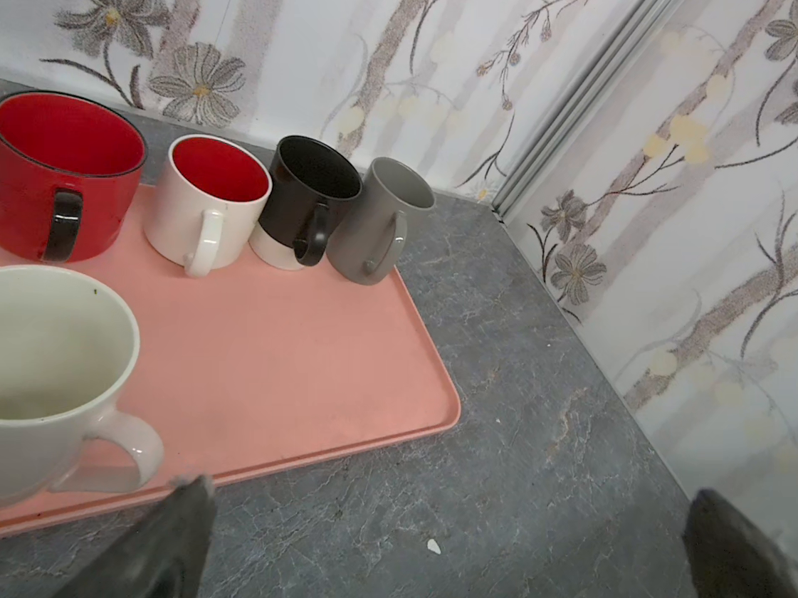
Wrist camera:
Question: After trading the spots of the grey mug at (362, 238) and the white mug at (201, 245), which way would the white mug at (201, 245) have moved in the picture, left or right?
Answer: right

Question: To push the white mug at (201, 245) away from the grey mug at (362, 238), should I put my hand on the right or left side of the white mug at (201, 245), as seen from the camera?
Answer: right

